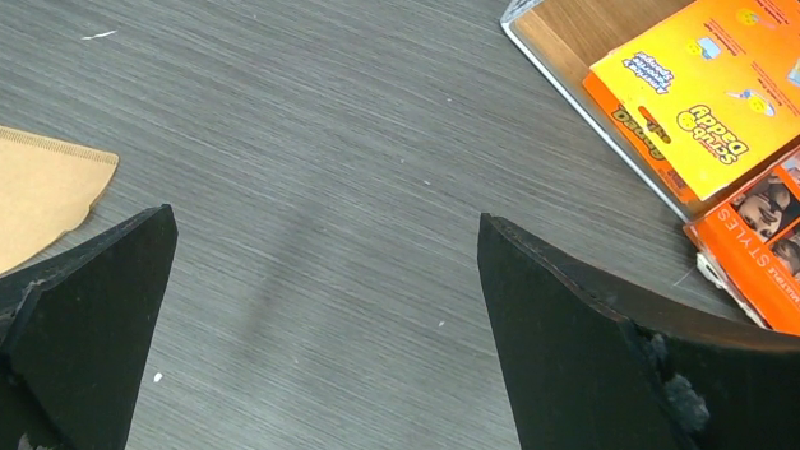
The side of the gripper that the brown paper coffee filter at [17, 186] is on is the left.
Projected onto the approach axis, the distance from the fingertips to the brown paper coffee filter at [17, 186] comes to 133 mm.
